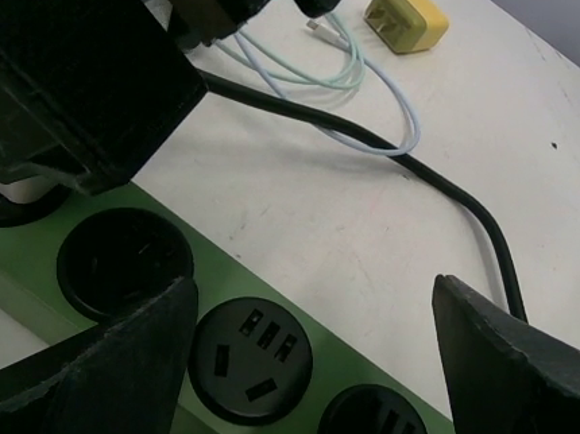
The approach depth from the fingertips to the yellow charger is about 24.0 centimeters.
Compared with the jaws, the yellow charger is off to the right.
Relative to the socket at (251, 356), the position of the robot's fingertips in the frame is higher.
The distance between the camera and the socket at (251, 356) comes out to 15.3 centimeters.
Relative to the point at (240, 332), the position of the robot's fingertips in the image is higher.
